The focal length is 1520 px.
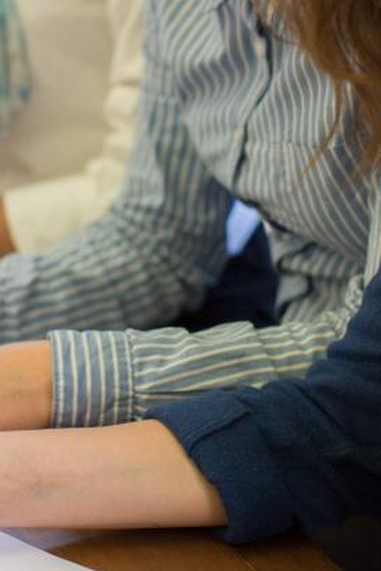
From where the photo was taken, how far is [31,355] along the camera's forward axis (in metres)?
1.09

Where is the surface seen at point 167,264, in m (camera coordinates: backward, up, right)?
(-1.39, 0.02, -0.02)

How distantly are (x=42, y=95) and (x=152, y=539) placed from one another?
77cm

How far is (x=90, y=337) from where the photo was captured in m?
1.11

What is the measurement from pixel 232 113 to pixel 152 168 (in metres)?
0.15

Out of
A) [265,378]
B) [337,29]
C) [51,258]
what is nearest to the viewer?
[337,29]

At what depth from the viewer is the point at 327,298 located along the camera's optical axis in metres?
1.24

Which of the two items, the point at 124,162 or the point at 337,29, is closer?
the point at 337,29

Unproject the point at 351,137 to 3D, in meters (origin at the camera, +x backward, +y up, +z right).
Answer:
(-1.05, 0.10, 0.11)

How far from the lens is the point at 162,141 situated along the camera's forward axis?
1.38 metres

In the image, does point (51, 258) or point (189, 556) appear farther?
point (51, 258)

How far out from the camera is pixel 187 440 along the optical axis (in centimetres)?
99

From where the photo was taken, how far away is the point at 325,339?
114 centimetres

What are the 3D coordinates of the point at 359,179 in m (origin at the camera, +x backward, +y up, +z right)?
(-1.13, 0.08, 0.12)

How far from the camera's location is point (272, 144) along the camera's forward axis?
1.21 m

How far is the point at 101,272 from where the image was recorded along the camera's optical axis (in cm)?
136

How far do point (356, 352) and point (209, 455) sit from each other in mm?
124

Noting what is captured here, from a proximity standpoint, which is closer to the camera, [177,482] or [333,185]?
[177,482]

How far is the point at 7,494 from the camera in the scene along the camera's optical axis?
0.93m

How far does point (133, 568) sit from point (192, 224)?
0.53m

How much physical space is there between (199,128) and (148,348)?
0.28 metres

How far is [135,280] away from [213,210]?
0.33 feet

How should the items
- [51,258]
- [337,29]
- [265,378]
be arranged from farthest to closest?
[51,258]
[265,378]
[337,29]
